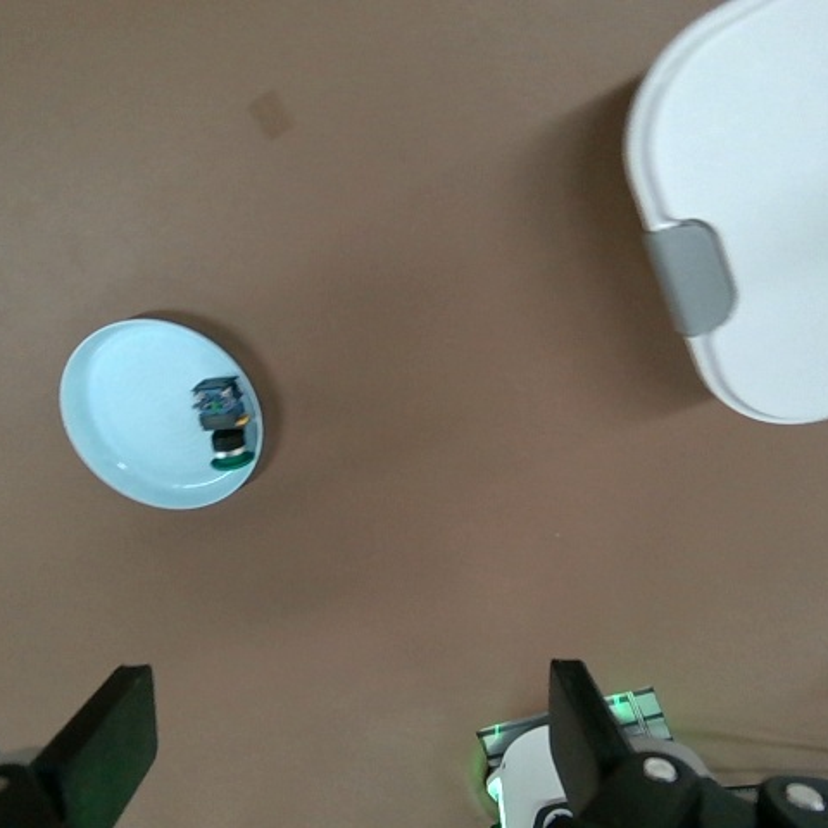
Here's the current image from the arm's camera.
The physical width of the blue plate at column 144, row 423 comes out to 187 mm.
The camera sees the blue plate at column 144, row 423 at a depth of 618 mm.
